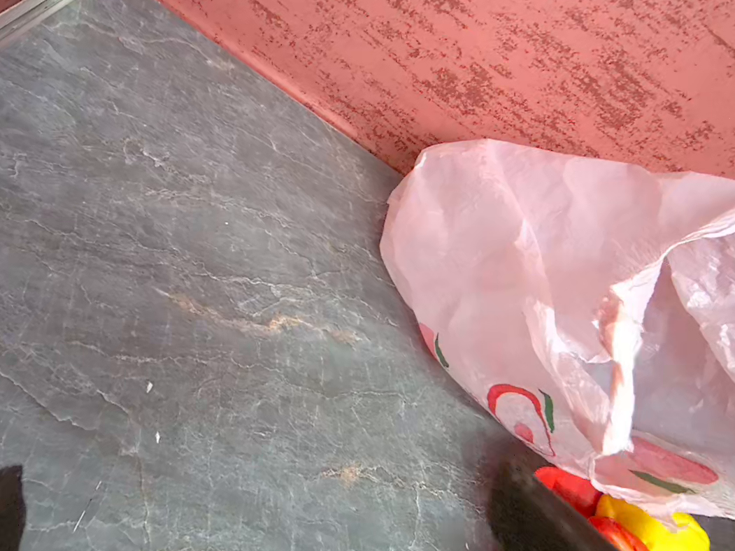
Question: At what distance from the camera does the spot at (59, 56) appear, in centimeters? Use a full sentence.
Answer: Seen from the camera, the spot at (59, 56) lies at a depth of 35.1 cm.

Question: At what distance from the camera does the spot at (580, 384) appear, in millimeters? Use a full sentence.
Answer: Measured from the camera, the spot at (580, 384) is 359 mm away.

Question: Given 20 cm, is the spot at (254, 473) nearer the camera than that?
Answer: No.

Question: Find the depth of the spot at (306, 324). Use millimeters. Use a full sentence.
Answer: The spot at (306, 324) sits 396 mm from the camera.

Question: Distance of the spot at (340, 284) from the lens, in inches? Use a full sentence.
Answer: From the viewpoint of this photo, the spot at (340, 284) is 17.5 in away.

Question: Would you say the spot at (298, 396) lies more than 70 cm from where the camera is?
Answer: No.

